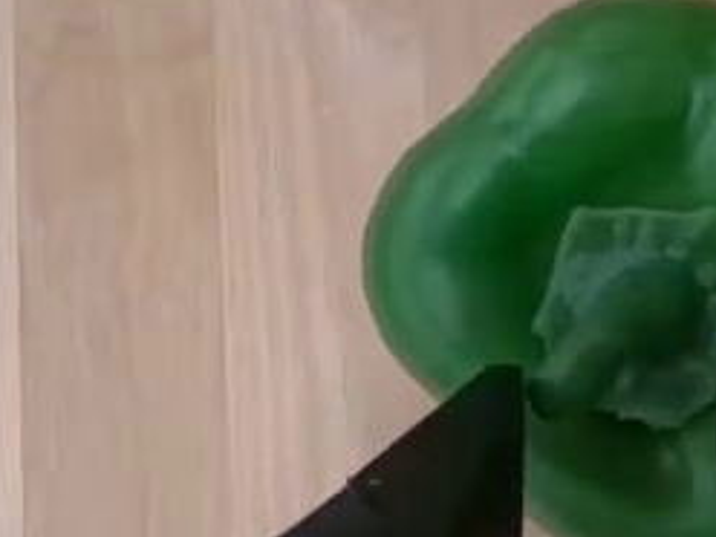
[INFO] the spot at <347, 408> z distance from camera: 0.197 m
[INFO] 3D distance between the spot at <116, 532> and the spot at <347, 408>: 0.057 m
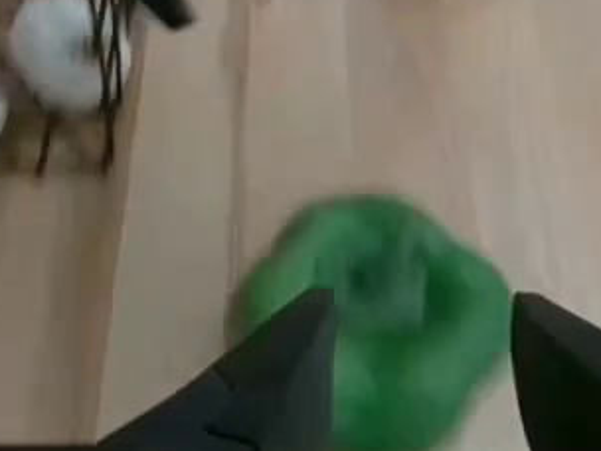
[INFO] the spot at <503, 28> z distance from camera: 0.301 m
[INFO] 3D distance between the spot at <503, 28> and the spot at <424, 4>: 0.041 m
